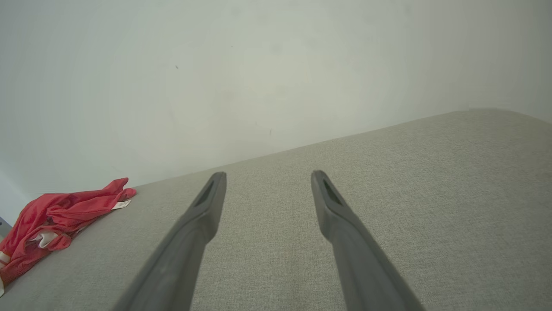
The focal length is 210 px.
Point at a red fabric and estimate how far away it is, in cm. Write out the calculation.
Location: (60, 213)
Edge pixels: (43, 194), (71, 240)
Size in pixels = sqrt((71 - 43)**2 + (240 - 194)**2) = 54 px
Physical size ~ 10.8 cm
Distance = focal length * physical size / size in pixels = 210 * 10.8 / 54 = 42.0 cm
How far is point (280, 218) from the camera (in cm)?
27.5
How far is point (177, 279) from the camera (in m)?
0.061
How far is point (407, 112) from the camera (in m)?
0.542
